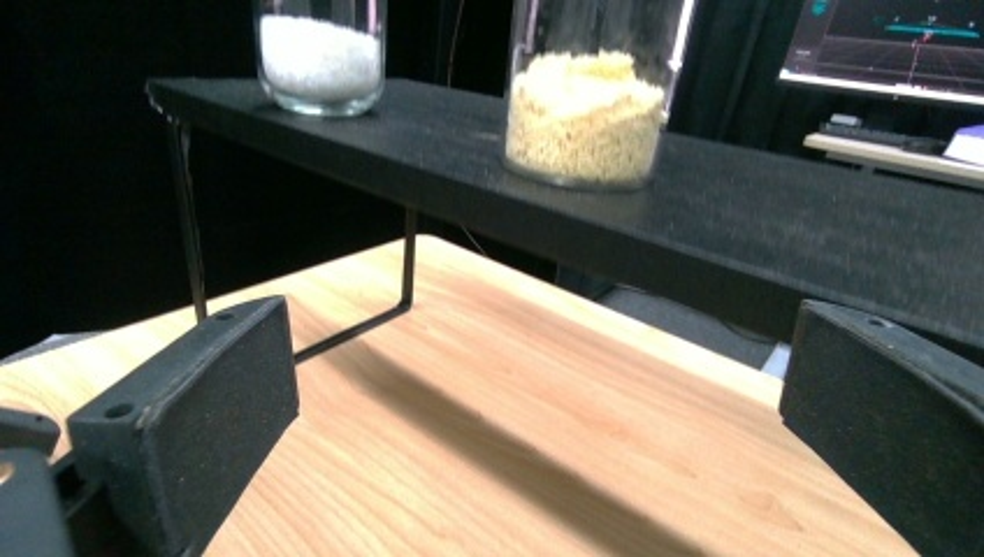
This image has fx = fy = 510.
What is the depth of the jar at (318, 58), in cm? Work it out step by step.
Actual size ~ 5.7 cm
Edges: (258, 58), (384, 58)
Apparent size = 384 - 258 = 126 px
Distance from the camera = focal length * actual size / apparent size = 510 * 5.7 / 126 = 23.1 cm
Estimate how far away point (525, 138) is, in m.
0.170
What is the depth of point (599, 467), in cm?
34.7
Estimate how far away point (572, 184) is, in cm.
16.7
